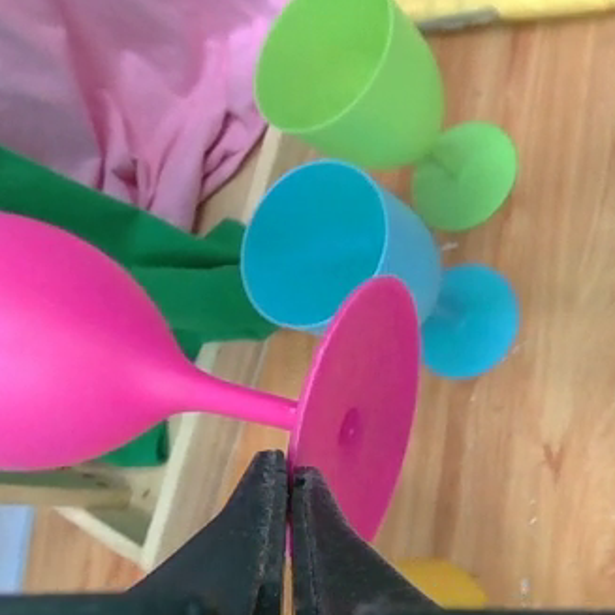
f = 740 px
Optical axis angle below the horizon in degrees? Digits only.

51

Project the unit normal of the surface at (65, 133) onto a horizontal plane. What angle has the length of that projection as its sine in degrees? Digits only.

81

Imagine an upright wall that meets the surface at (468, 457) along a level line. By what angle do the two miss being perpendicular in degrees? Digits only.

0

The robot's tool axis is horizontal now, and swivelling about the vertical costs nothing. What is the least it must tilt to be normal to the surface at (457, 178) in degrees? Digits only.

89

